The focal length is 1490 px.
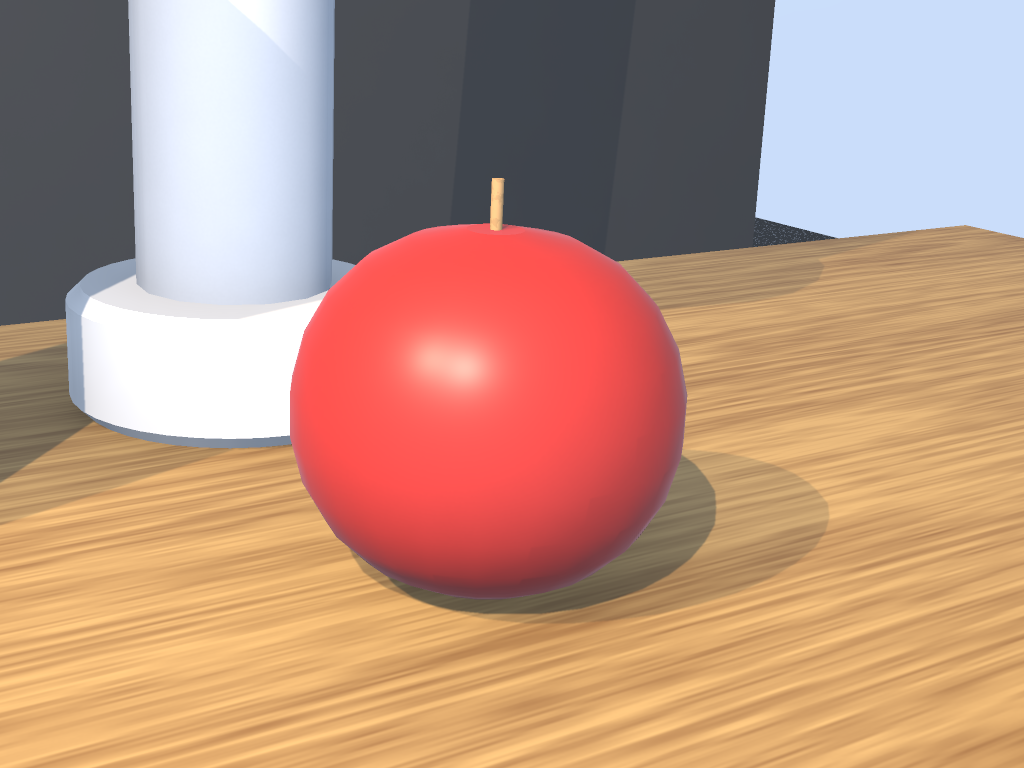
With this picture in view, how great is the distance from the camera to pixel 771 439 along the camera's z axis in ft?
1.38

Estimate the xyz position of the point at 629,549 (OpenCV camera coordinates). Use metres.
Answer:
(0.027, 0.038, 0.340)

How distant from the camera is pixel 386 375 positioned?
275mm

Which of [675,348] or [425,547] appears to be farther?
[675,348]

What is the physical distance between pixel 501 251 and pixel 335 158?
1.536 feet

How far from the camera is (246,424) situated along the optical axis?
1.274 feet

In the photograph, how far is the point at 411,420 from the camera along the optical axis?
0.27 m

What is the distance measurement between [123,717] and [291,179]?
0.18 metres

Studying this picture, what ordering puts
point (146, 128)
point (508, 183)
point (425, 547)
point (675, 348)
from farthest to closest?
point (508, 183), point (146, 128), point (675, 348), point (425, 547)

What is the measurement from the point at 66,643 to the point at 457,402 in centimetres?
8.9

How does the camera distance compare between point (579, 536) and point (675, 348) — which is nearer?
point (579, 536)

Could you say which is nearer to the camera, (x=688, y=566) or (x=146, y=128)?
(x=688, y=566)

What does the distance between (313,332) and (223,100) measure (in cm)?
11.2

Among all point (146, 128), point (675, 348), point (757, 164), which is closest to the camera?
point (675, 348)

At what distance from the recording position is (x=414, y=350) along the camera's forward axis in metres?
0.28

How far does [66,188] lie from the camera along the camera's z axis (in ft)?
2.19

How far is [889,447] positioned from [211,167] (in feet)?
0.66

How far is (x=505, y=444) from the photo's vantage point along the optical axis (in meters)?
0.27

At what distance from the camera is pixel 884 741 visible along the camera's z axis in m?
0.26

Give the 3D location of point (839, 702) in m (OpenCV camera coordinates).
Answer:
(0.060, 0.059, 0.275)

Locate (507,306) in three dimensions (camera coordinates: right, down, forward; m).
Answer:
(-0.001, -0.014, 0.276)

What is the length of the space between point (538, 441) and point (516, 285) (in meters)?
0.03

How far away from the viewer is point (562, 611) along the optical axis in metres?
0.31
